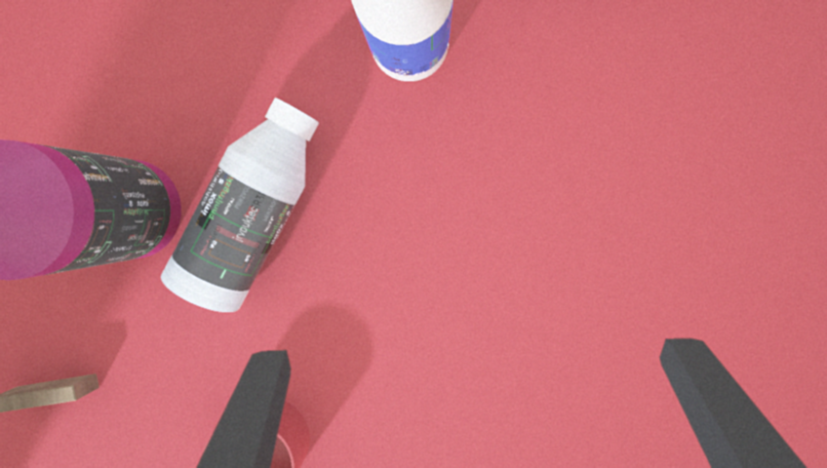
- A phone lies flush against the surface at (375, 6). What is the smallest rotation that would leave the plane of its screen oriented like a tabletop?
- 64 degrees
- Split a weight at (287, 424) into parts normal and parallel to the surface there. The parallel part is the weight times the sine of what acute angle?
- 90 degrees
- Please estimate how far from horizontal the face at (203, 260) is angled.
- 1 degree
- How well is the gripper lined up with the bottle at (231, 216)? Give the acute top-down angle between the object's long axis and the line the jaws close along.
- 59 degrees
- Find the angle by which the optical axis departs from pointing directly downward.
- 4 degrees
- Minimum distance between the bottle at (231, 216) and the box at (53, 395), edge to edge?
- 3.9in
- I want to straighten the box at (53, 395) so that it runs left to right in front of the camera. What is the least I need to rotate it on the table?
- 10 degrees
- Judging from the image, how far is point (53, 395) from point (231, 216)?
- 7.0in
